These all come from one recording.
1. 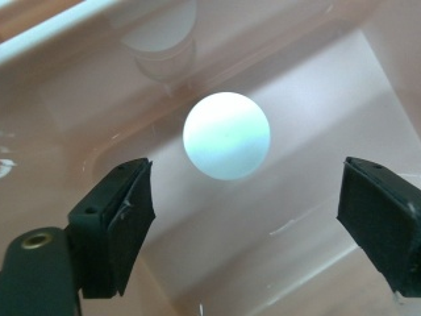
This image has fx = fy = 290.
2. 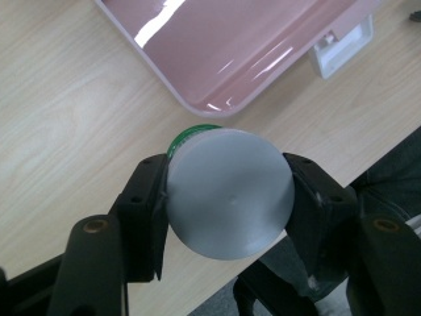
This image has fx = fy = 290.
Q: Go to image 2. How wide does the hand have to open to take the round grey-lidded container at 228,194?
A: 1.6 inches wide.
